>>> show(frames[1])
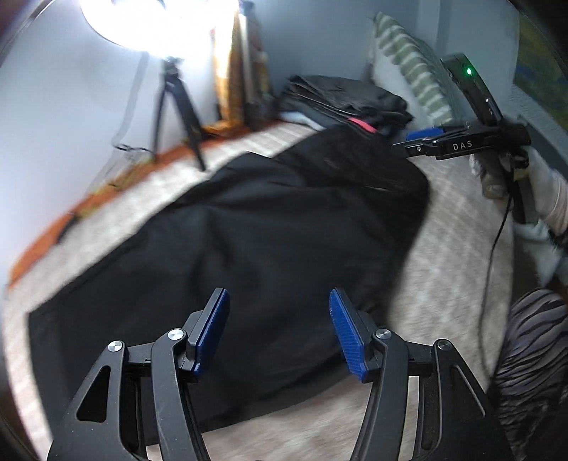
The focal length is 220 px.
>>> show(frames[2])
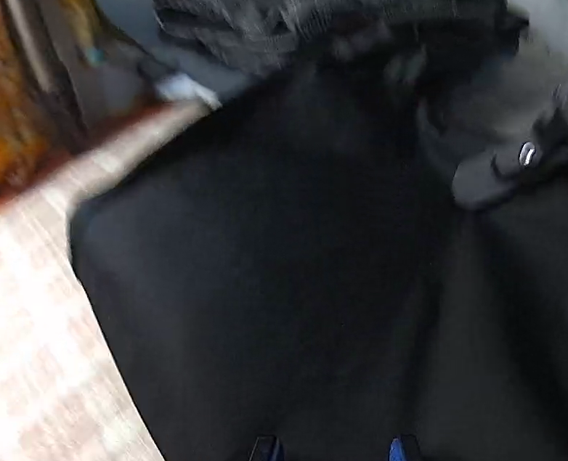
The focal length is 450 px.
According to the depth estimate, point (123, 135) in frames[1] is 29.5 cm from the camera.
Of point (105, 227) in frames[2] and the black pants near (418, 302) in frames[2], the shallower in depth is the black pants near (418, 302) in frames[2].
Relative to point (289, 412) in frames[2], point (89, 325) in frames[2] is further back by 6.8 cm.
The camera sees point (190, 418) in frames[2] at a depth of 14.2 cm.
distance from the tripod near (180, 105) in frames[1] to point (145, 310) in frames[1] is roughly 28.4 cm
